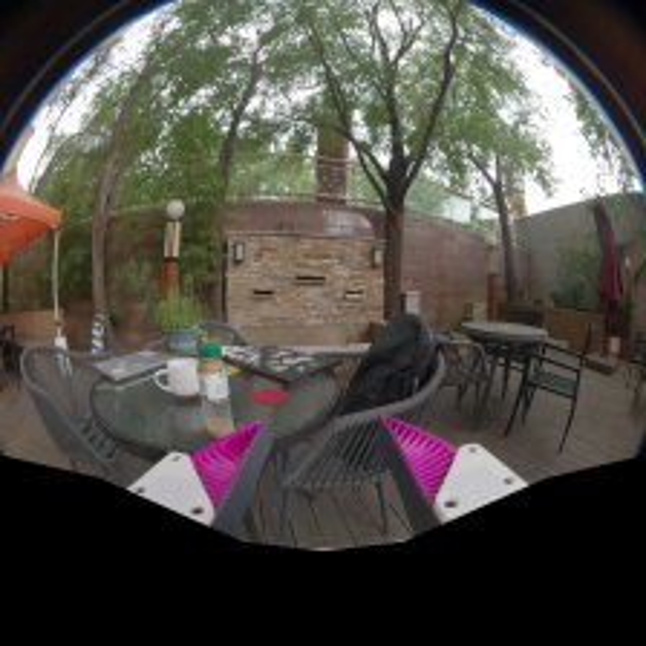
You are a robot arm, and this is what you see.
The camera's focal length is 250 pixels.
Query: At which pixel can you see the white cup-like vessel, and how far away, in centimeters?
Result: column 180, row 376, 51 cm
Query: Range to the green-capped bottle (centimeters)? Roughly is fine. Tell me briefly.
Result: Looks like 39 cm.
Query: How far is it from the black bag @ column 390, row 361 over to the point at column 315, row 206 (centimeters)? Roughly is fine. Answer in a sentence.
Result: The distance is about 356 cm.
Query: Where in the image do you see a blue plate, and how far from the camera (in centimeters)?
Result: The camera can't see the blue plate from here.
